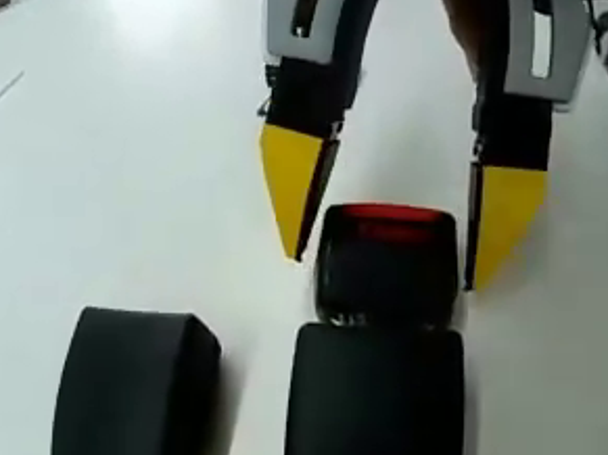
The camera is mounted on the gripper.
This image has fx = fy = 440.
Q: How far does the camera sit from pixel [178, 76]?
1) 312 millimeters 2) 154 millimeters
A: 1) 312 millimeters
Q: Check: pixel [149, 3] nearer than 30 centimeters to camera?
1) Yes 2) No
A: 2) No
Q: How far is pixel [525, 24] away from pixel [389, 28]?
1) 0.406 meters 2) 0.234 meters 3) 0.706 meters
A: 2) 0.234 meters
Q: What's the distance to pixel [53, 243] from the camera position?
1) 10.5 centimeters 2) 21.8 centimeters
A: 2) 21.8 centimeters
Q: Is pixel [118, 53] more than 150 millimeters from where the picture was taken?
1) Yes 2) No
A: 1) Yes
